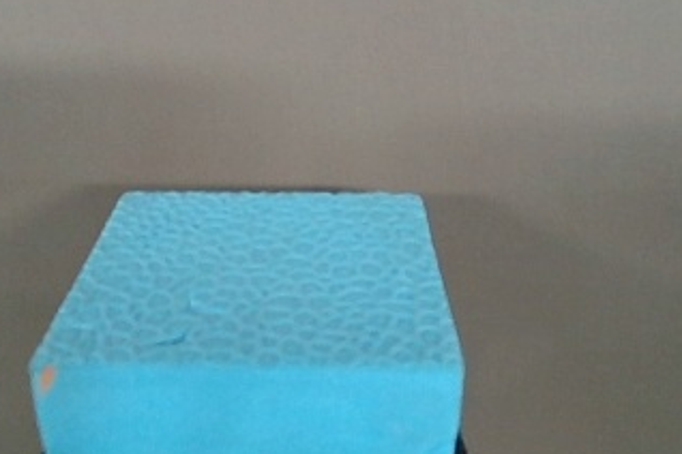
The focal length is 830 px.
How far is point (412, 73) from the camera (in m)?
0.172
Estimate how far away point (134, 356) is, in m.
0.108
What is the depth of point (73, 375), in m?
0.107
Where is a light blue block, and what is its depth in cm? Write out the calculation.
Position in the image: (247, 367)
Edges: (39, 424), (457, 424)
Apparent size = 457 - 39 = 418 px
Actual size ≈ 5.6 cm
Depth = focal length · actual size / apparent size = 830 · 5.6 / 418 = 11.1 cm
